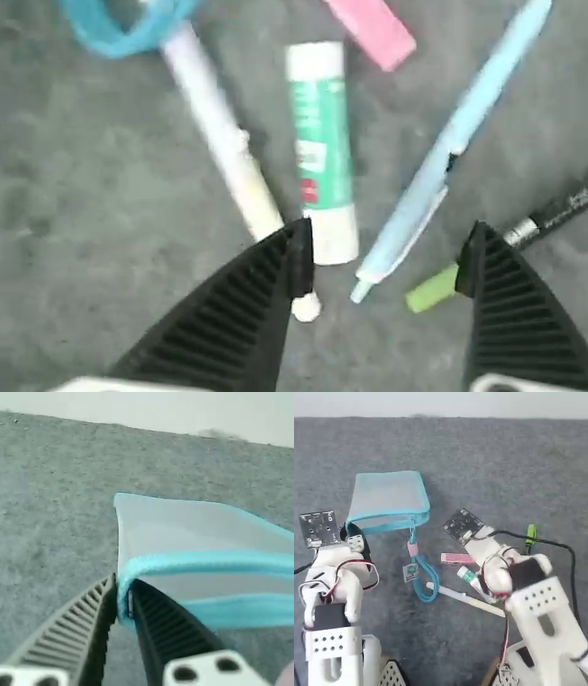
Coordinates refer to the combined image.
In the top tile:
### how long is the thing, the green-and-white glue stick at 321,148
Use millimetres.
approximately 84 mm

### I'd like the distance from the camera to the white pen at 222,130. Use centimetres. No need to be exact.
approximately 19 cm

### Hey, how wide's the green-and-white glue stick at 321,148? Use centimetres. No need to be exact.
approximately 2 cm

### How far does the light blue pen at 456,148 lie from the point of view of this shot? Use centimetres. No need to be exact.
approximately 20 cm

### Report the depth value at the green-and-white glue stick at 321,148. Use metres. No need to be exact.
approximately 0.18 m

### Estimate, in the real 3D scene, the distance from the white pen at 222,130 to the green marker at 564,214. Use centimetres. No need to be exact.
approximately 14 cm

